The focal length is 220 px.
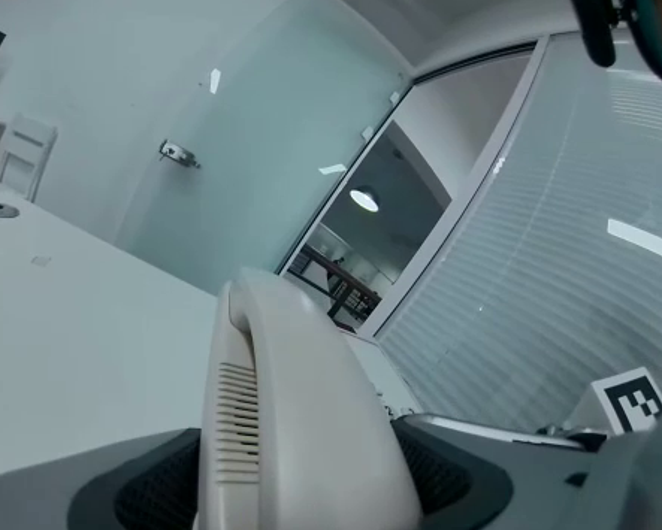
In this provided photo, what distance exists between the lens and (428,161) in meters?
1.753

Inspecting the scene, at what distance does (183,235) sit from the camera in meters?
1.032

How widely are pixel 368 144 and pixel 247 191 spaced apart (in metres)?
0.766

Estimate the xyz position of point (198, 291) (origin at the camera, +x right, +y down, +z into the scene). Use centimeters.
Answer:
(-23.6, 4.2, 35.6)

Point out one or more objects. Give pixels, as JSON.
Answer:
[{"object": "handset", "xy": [292, 479]}]

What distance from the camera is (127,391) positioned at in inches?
4.81

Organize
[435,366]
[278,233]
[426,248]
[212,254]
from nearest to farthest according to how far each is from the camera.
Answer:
[435,366], [426,248], [212,254], [278,233]

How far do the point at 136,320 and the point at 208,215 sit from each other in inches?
39.83

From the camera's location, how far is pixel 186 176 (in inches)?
38.28

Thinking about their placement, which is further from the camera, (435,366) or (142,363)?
(435,366)

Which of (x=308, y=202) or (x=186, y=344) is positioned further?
(x=308, y=202)

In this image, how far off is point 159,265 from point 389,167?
10.697 feet

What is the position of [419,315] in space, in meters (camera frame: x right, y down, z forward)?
(0.205, 0.111, 0.503)

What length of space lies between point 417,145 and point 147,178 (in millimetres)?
1794

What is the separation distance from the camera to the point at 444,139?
1.748m

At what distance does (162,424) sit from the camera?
0.393 ft

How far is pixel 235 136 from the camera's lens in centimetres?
102.7

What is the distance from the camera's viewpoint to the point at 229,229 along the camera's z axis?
113.5cm
